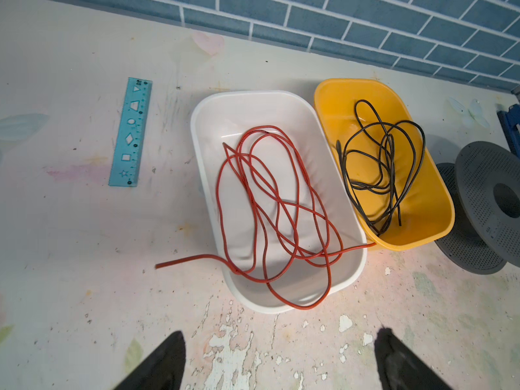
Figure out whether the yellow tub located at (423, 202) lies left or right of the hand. right
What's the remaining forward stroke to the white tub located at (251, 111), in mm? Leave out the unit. 276
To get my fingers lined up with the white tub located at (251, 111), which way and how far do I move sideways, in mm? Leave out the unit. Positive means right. -34
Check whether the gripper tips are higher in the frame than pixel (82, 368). yes
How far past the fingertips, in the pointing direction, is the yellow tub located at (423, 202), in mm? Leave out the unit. 257
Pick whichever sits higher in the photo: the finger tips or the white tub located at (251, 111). the white tub located at (251, 111)
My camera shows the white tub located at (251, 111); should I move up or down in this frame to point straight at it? up
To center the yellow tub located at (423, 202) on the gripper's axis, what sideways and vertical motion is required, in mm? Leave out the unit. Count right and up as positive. 238, -56
